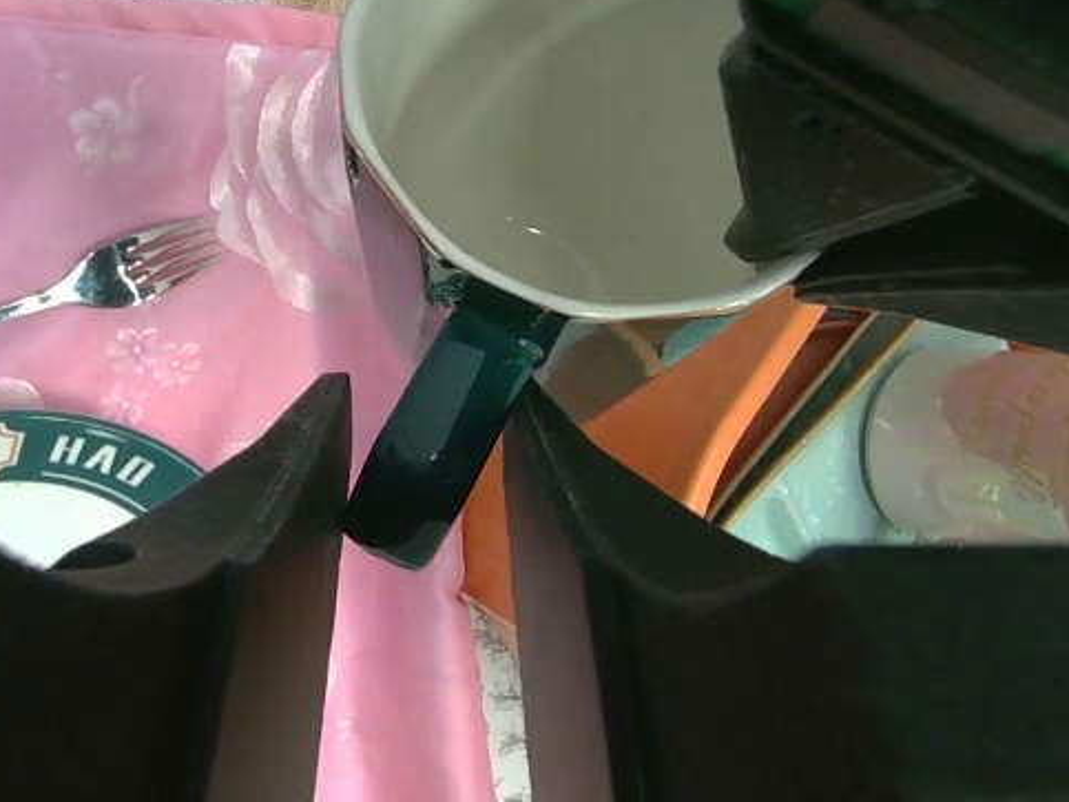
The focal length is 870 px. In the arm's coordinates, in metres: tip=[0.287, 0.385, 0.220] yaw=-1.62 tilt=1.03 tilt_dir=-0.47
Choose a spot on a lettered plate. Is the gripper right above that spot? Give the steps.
Lettered plate: at (38, 481)
Going straight down, the gripper lands at: (129, 345)
Error right in the image: about -0.031 m
Error up in the image: about -0.045 m
Image right, in the arm's axes = (cos(yaw), sin(yaw)) = (cos(-1.62), sin(-1.62)) = (-0.049, -0.999)
Image up, in the arm's axes = (-sin(yaw), cos(yaw)) = (0.999, -0.049)
Move = error right * image right + error up * image up = -0.031 * (-0.049, -0.999) + (-0.045) * (0.999, -0.049) = (-0.043, 0.033) m
Target = tip + move = (0.287, 0.385) + (-0.043, 0.033) = (0.244, 0.418) m
Distance to move = sqrt((-0.043)^2 + 0.033^2) = 0.054 m
Lined up (within 0.02 m)? 0.054 >= 0.02, so no
